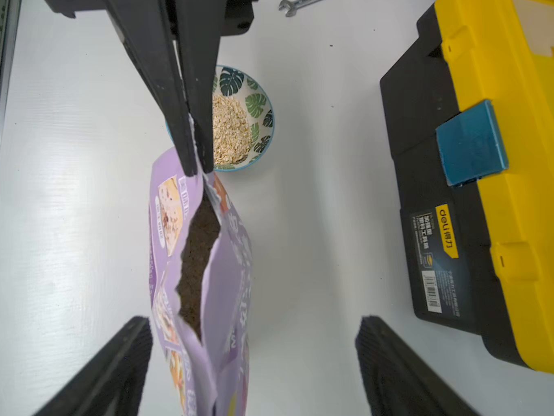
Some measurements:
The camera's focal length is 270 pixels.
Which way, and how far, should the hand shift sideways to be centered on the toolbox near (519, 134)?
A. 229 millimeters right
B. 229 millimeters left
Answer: A
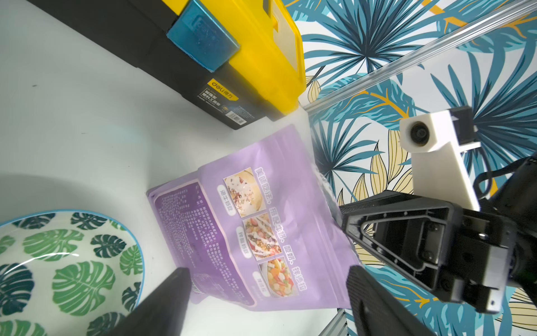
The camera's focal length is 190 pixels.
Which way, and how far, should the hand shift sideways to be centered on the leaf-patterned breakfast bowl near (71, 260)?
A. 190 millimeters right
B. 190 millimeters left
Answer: B
